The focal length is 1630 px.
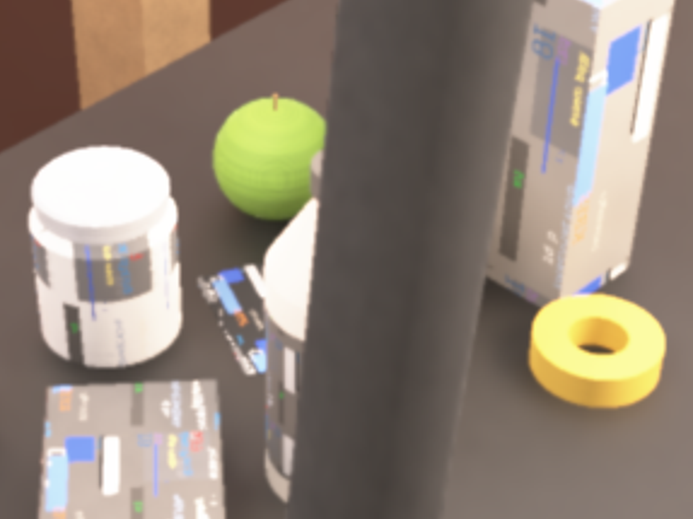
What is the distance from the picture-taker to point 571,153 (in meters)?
0.82

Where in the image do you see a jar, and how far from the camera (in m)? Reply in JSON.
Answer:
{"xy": [105, 257], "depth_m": 0.793}

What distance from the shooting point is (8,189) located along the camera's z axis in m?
0.97

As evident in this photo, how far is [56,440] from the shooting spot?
739 millimetres

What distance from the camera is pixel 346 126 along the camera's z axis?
43.3 cm

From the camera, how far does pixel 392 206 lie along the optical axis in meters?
0.44

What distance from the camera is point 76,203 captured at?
2.606 ft
